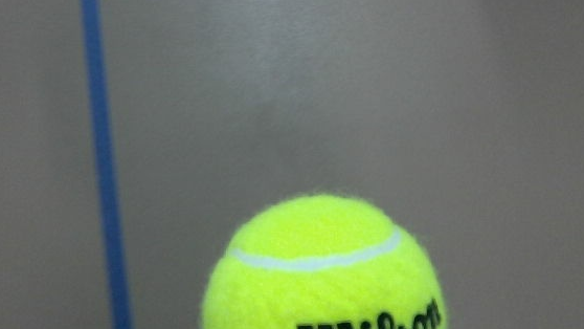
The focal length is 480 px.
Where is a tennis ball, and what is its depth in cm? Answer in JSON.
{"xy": [319, 282], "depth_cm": 11.5}
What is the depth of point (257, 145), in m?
0.239
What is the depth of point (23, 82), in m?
0.239
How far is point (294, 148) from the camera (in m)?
0.240
